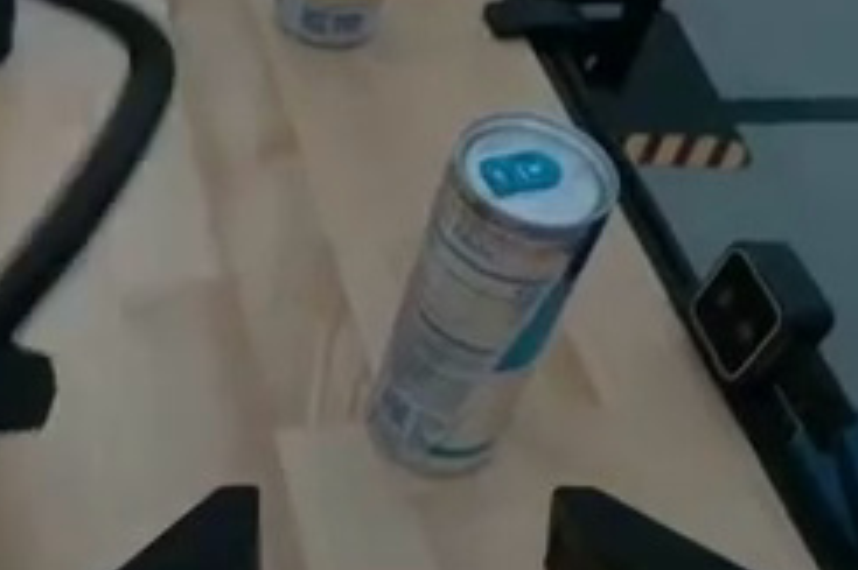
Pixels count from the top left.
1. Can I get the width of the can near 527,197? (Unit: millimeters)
49 mm
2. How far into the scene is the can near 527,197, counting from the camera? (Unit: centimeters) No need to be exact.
34 cm
